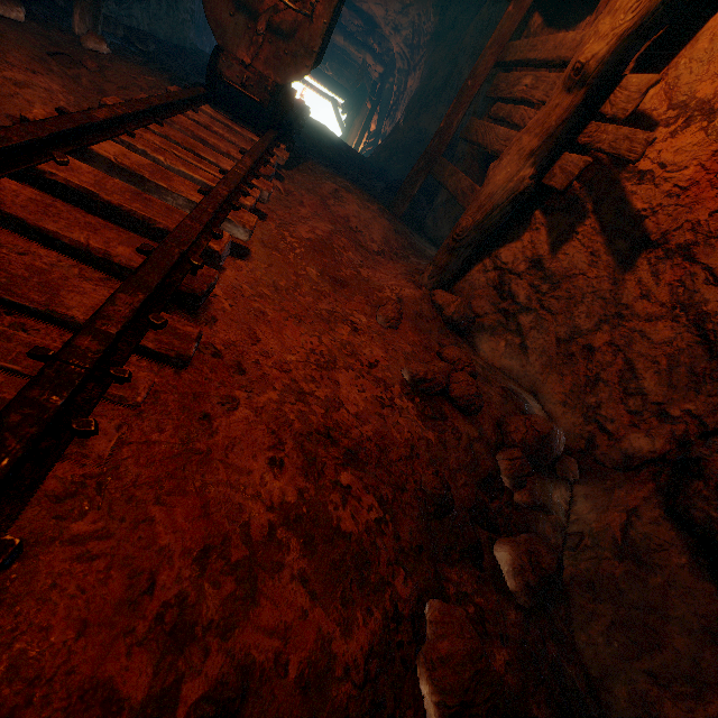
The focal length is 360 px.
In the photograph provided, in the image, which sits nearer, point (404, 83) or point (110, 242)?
point (110, 242)

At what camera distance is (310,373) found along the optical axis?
1739mm

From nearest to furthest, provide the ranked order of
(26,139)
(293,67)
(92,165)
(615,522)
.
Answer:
(26,139) < (615,522) < (92,165) < (293,67)

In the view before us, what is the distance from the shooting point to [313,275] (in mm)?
2635

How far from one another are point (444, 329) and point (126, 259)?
7.55 feet

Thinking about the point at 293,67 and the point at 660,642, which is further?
the point at 293,67

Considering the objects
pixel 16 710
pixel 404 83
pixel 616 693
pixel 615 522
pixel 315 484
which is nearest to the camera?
pixel 16 710

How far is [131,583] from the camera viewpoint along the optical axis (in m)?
0.73

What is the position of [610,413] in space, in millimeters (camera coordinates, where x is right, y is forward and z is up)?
(1547, 2205, -334)

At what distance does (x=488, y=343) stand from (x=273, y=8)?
3368 millimetres

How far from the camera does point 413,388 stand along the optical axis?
2.09 metres

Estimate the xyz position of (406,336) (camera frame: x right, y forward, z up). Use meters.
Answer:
(0.34, 2.59, 0.17)

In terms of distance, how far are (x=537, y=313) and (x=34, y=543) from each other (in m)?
3.08

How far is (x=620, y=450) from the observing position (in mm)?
2062

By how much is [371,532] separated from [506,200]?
2608mm

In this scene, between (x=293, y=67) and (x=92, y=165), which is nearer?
(x=92, y=165)

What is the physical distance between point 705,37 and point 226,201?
3061 mm

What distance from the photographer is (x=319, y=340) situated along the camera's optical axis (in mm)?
2010

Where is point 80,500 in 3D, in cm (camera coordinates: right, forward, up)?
(-62, 80, -32)

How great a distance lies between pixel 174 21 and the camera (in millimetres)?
6273

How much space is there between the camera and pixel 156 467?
938mm

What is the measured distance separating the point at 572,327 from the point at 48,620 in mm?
2984

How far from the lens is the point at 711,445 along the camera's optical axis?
1.72 meters
